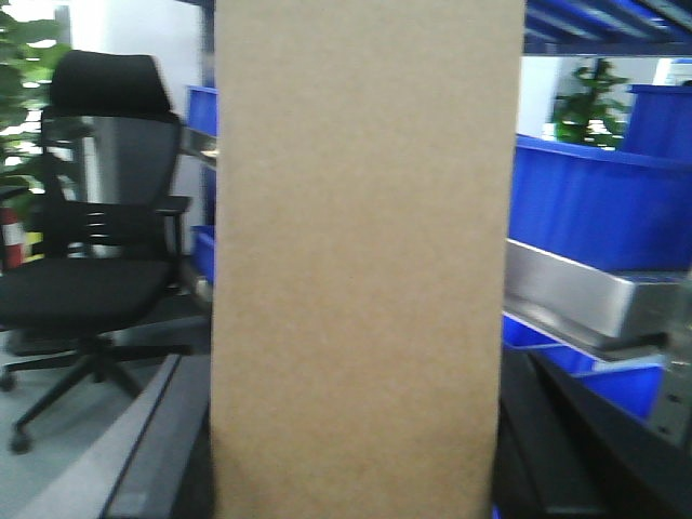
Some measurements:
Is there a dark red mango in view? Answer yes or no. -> No
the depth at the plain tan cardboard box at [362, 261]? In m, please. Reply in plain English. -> Somewhere near 0.09 metres.
